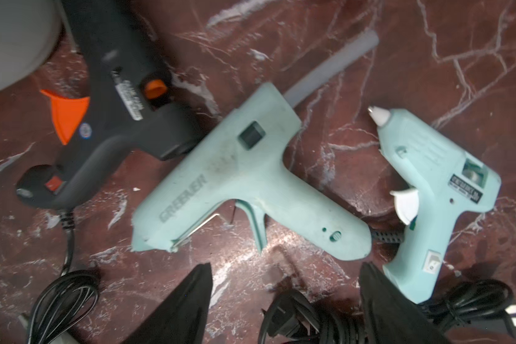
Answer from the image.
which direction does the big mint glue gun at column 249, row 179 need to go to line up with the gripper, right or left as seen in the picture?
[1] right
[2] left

1

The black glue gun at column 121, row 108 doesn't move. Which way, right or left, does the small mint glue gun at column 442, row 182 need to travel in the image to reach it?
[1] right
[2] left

2

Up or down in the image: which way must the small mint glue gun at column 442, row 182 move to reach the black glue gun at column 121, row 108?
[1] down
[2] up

2

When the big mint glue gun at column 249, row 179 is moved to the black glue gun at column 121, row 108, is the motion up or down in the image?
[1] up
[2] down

1

